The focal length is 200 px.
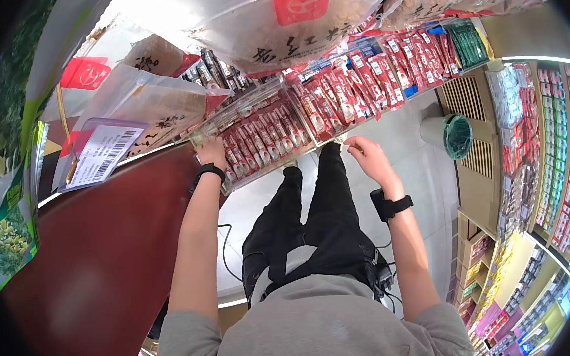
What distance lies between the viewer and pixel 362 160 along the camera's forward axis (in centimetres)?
37.2

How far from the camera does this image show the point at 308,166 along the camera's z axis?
1124mm

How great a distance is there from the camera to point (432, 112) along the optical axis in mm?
1045

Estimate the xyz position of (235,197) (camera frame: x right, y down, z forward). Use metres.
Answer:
(-0.316, 0.125, 1.271)

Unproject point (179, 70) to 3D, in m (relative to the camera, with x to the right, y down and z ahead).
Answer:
(-0.153, -0.154, 0.236)

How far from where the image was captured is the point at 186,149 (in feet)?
1.91

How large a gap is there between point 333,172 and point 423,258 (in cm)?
49.5

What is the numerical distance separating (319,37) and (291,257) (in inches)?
14.53

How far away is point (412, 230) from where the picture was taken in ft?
1.00

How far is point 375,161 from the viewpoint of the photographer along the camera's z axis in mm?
354

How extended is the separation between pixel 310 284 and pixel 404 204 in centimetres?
21.9

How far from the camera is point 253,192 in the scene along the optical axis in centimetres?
121.9

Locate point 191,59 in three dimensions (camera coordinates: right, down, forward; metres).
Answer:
(-0.139, -0.173, 0.239)

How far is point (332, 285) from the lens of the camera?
289 millimetres

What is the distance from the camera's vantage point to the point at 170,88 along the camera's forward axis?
0.14m

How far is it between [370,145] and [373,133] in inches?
32.04

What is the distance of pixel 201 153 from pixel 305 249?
0.33 m
